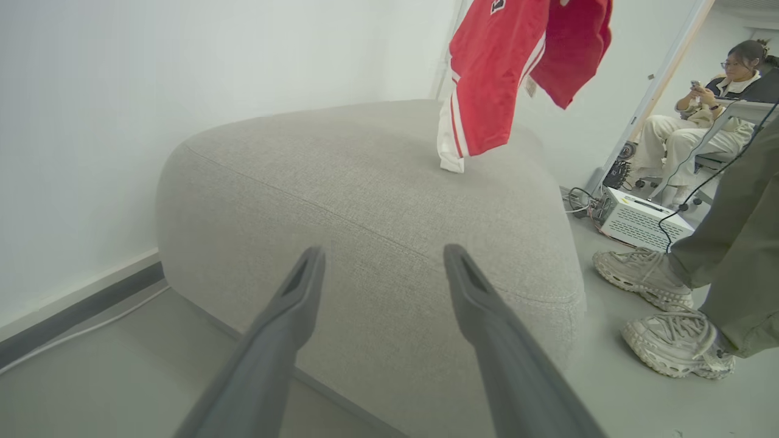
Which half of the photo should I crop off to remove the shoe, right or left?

right

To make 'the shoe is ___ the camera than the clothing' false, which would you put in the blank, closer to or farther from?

closer to

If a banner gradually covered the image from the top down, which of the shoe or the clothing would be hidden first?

the clothing

